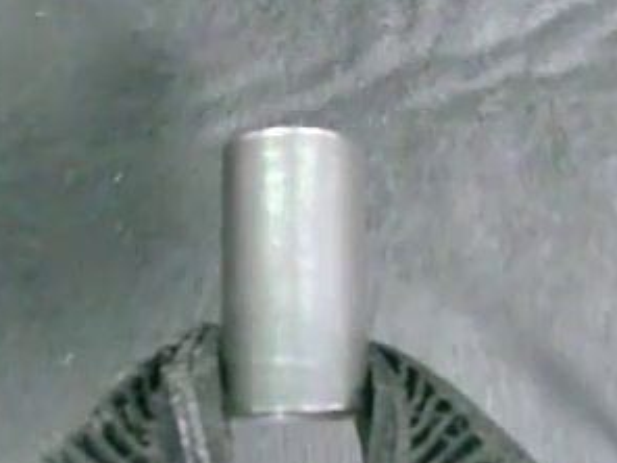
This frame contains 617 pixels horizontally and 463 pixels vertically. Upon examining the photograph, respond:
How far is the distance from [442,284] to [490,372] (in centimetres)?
1.8

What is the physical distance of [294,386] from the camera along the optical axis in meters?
0.124

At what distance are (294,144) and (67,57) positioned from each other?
6.1 centimetres

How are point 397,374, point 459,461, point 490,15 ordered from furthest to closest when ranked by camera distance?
point 490,15 → point 397,374 → point 459,461

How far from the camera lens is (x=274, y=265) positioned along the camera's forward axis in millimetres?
126

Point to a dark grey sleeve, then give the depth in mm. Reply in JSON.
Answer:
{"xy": [292, 259], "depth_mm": 126}

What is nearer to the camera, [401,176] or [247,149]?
[247,149]

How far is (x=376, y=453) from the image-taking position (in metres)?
0.119

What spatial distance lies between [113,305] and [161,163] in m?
0.027

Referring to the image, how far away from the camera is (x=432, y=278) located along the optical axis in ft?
0.558

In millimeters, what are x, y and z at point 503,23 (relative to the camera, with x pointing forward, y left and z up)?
(166, -35, 37)

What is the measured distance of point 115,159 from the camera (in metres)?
0.170

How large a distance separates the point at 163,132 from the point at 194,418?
0.220 feet

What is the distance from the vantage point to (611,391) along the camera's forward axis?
171mm

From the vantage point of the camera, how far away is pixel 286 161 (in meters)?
0.127

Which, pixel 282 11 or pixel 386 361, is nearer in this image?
pixel 386 361

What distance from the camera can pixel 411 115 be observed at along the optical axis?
0.550 feet

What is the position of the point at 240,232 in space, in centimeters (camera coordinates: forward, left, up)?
(12.8, 0.9, 0.0)
